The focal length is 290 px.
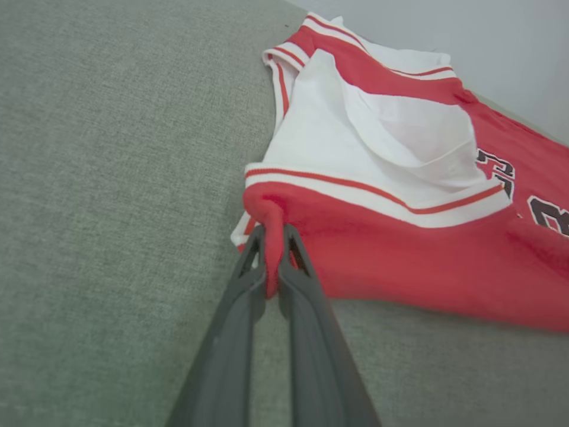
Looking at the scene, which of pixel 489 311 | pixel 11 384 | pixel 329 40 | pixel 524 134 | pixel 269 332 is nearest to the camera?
pixel 11 384

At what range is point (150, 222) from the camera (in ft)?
0.357

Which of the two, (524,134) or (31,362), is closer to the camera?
(31,362)

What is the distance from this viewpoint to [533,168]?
258 mm

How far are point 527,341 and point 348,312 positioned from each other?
0.362 ft

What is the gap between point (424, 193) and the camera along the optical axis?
0.517ft

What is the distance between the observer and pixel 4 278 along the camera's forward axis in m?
0.082

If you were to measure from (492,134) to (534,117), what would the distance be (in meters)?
0.536

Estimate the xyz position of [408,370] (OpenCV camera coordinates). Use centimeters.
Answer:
(5.2, 6.6, 11.8)

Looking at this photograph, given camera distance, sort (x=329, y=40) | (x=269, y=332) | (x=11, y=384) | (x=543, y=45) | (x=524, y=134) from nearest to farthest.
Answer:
(x=11, y=384)
(x=269, y=332)
(x=329, y=40)
(x=524, y=134)
(x=543, y=45)

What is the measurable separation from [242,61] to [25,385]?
189mm

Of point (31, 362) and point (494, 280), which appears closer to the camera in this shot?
point (31, 362)

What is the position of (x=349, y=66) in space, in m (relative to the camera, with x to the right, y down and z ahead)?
(0.048, -0.109, 0.217)

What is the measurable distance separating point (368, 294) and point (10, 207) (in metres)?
0.143

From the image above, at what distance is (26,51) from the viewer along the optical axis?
0.125m

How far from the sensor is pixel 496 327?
0.148 metres

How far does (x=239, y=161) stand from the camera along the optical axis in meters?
0.138

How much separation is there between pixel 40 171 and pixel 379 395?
157 mm

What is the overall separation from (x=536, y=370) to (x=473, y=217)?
85mm

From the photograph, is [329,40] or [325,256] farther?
[329,40]

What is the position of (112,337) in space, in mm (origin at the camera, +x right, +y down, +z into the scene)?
(-55, 40, 85)

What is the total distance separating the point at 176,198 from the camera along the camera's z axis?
0.385ft

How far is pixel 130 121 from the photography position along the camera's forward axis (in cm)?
12.6
